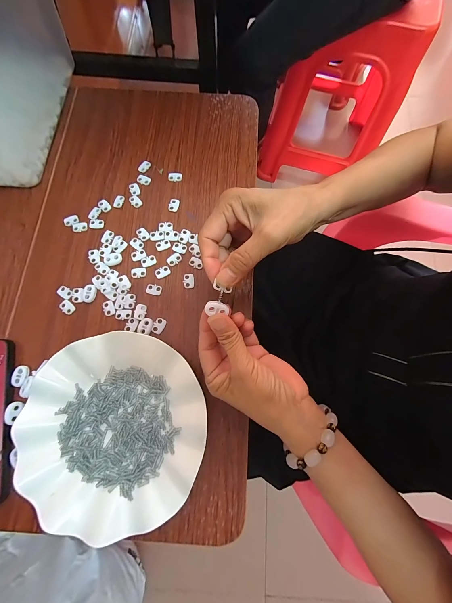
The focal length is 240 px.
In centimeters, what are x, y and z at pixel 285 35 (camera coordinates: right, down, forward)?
(12.7, -57.3, 52.7)

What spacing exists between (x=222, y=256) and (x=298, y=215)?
7.9cm

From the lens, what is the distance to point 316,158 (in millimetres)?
819

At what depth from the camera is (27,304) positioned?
301 millimetres

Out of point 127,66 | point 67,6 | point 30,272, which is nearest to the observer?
point 30,272

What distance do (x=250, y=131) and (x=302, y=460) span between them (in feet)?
1.39

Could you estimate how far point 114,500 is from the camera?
0.24m

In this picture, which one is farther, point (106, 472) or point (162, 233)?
point (162, 233)

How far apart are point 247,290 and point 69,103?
400 mm

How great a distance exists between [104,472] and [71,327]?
16.1 centimetres

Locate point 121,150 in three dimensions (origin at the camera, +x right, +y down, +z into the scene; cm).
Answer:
(-15.4, -22.3, 36.1)

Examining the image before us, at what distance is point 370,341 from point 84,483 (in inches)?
15.82

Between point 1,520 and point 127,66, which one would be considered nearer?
point 1,520

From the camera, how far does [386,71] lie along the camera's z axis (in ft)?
1.95

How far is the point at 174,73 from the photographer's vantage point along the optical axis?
1.471 ft

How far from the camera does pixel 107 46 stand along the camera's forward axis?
116.7 centimetres

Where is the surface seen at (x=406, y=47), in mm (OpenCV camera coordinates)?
(413, -580, 559)

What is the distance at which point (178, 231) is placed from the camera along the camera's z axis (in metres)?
0.33

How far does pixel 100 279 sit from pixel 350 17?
0.73 metres

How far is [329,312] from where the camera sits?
0.41 metres

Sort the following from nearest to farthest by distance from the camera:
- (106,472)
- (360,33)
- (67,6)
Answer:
(106,472) → (360,33) → (67,6)

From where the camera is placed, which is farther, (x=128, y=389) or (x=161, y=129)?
(x=161, y=129)

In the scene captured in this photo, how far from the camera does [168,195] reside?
13.46 inches
